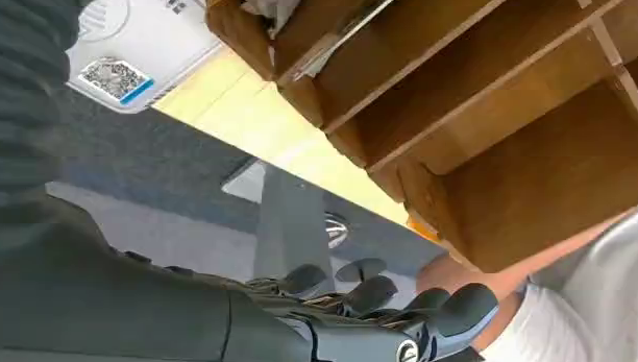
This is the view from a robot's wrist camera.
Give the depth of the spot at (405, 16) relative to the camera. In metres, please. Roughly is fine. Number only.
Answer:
0.17
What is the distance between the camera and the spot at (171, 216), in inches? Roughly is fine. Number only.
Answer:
68
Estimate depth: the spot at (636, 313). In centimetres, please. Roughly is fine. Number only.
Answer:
59
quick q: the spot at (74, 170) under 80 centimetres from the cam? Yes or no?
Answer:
no
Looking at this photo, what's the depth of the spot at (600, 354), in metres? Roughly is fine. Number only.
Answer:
0.58
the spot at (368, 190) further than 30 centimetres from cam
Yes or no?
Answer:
yes
